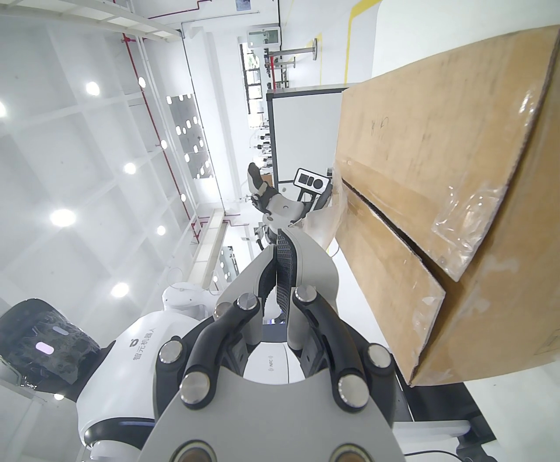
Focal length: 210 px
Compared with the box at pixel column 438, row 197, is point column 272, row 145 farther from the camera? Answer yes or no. Yes
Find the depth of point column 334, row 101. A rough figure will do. Estimated at 0.83 m.
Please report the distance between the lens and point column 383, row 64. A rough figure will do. Close to 0.49 m.
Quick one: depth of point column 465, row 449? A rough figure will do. It's about 0.53 m away.
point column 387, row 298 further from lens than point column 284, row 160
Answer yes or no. No
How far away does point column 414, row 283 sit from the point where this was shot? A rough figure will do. Its depth is about 0.17 m.
